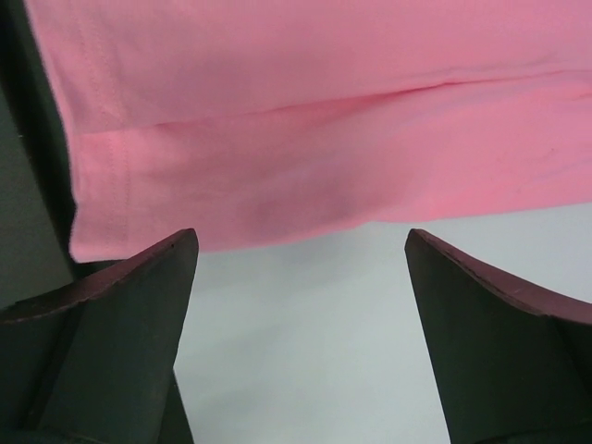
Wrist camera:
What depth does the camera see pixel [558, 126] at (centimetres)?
Approximately 25 cm.

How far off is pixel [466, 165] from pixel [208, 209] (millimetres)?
It's about 162 mm.

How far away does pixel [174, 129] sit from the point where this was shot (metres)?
Its depth is about 0.17 m.

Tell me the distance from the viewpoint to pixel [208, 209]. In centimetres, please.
I'd say 19 cm.

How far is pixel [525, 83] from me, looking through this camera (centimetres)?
That's 23 cm.

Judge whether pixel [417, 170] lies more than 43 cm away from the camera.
No.

